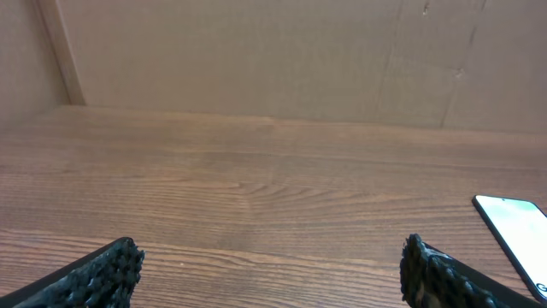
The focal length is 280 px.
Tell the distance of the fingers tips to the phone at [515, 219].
Around 392 mm, I'd say.
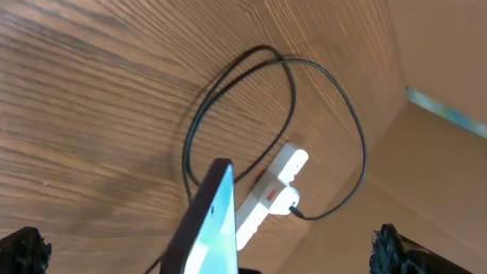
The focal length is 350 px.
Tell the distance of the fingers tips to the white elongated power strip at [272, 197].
Around 438 mm, I'd say.
